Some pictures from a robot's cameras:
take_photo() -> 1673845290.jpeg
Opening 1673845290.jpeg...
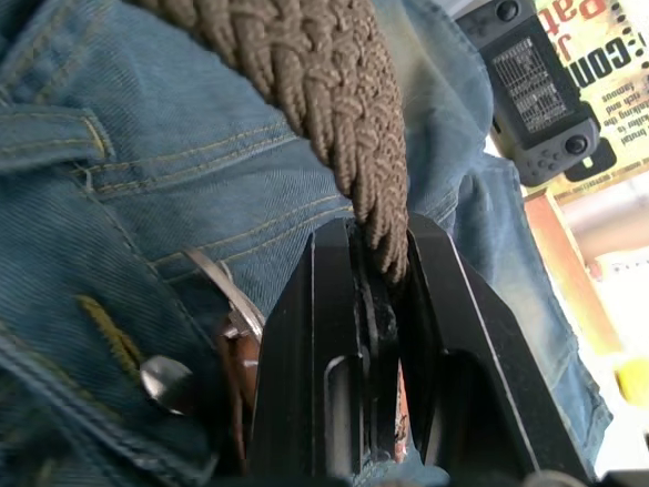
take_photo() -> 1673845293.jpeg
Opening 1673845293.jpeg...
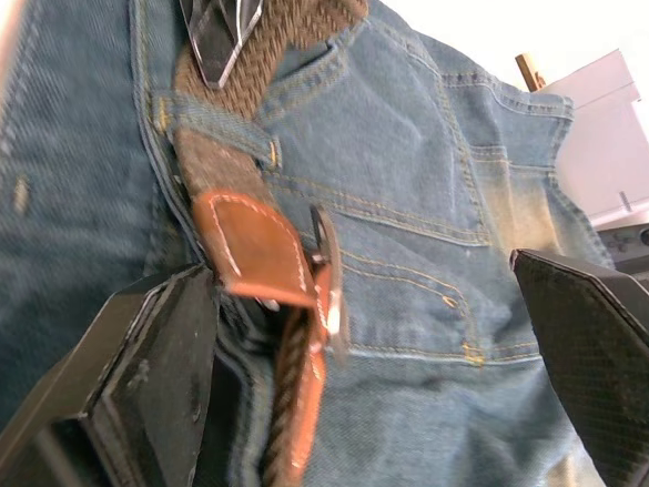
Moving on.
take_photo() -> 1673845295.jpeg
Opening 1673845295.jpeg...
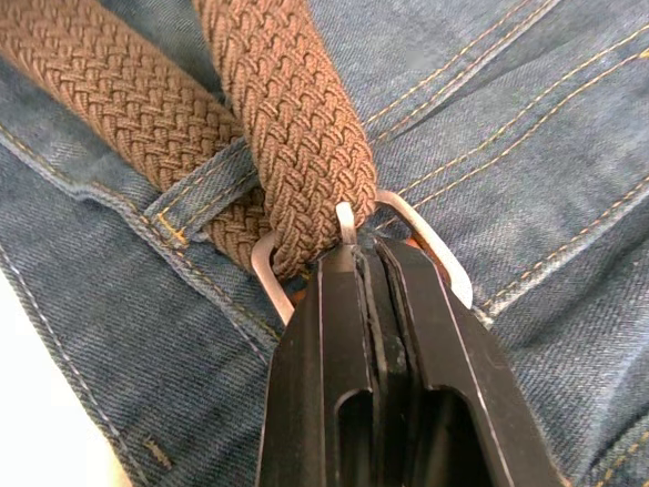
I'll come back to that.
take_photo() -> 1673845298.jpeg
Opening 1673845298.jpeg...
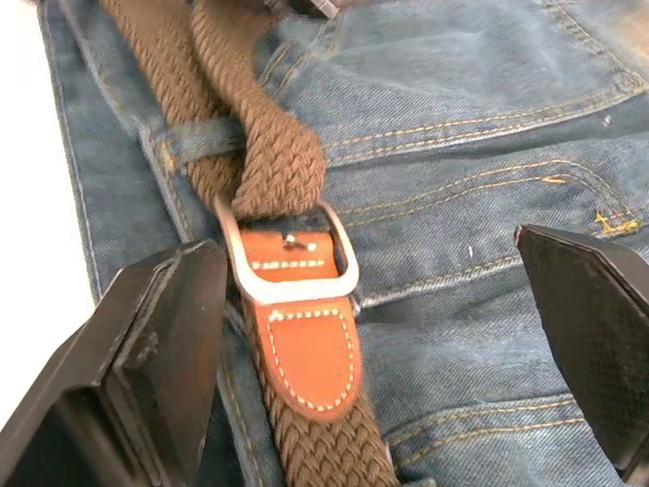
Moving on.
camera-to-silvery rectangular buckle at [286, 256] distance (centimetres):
12.2
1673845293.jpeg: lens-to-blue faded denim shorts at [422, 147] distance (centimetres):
27.9
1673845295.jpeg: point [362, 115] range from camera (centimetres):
13.0
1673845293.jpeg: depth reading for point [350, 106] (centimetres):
22.4
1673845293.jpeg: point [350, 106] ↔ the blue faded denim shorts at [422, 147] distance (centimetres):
7.5
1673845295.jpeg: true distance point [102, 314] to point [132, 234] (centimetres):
2.2
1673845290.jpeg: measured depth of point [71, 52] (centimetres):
11.8
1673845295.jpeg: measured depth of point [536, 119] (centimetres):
12.5
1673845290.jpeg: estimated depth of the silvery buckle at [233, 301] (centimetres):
11.9
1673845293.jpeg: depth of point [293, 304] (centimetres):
9.6
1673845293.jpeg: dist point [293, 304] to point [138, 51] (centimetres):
9.3
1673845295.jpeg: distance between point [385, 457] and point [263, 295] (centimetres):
5.1
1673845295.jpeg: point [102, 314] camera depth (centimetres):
10.6
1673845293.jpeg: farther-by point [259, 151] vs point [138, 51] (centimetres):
2.7
